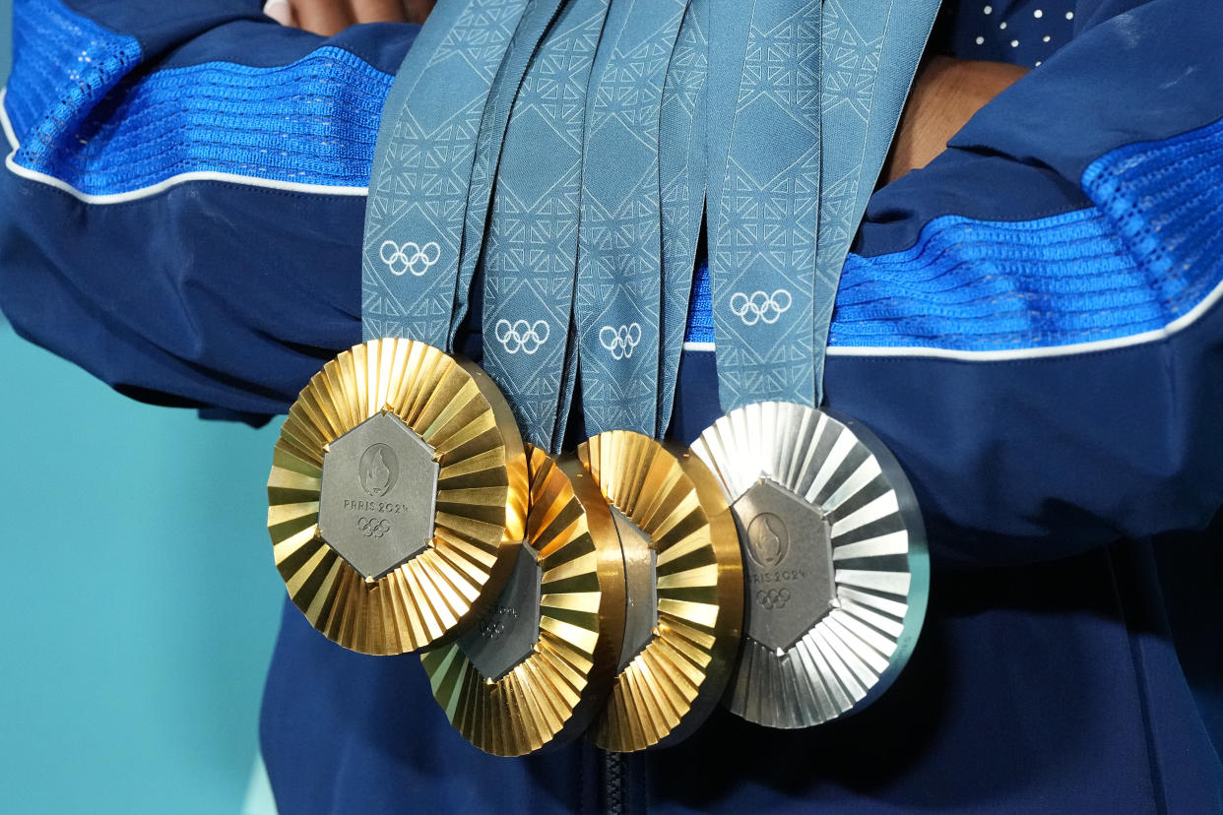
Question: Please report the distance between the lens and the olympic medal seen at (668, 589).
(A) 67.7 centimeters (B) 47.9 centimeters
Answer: B

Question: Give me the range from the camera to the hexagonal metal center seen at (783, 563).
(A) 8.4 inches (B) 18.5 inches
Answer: B

